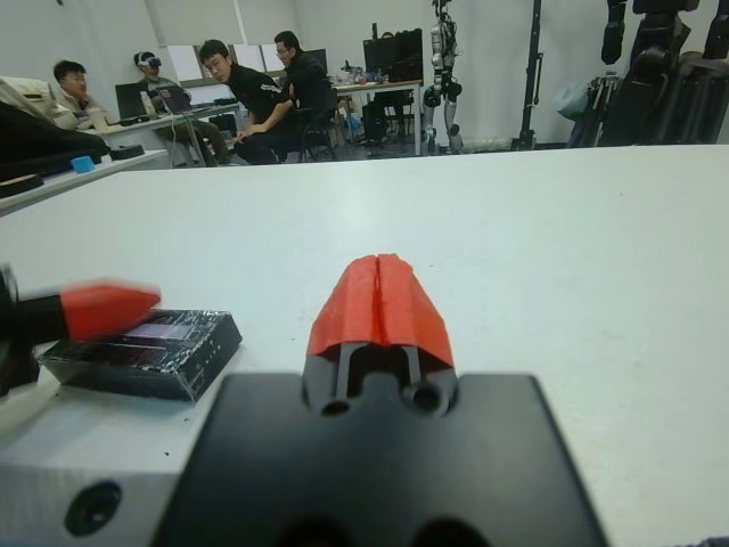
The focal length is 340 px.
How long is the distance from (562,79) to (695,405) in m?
3.198

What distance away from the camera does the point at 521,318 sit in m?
0.230

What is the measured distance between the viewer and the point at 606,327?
0.212m

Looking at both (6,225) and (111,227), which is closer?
(111,227)

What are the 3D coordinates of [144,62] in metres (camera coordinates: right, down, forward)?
(-2.165, -2.181, 3.123)

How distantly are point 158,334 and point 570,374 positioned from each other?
0.810 feet

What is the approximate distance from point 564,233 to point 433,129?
289.5 centimetres

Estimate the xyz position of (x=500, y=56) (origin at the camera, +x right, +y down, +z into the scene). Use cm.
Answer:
(97.3, -185.7, 262.6)

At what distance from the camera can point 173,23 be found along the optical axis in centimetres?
339.3

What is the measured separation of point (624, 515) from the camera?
0.411 feet

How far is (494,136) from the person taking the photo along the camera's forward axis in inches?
114.28

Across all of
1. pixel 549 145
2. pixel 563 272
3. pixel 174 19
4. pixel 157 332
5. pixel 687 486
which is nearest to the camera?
pixel 687 486

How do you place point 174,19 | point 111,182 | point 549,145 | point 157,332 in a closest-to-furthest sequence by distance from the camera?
point 157,332 → point 111,182 → point 549,145 → point 174,19

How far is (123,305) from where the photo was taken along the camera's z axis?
0.706 ft

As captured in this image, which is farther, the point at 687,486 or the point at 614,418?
the point at 614,418

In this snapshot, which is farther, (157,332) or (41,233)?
(41,233)

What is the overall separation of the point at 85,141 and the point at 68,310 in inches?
55.03

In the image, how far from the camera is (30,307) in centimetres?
18.6

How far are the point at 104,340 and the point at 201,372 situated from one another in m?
0.073

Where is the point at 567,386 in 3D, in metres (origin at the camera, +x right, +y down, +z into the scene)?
(0.101, 0.048, 0.178)

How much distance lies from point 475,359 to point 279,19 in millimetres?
4689

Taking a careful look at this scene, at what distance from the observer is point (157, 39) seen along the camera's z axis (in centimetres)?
330.4

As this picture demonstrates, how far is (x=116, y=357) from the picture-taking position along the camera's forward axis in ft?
0.663
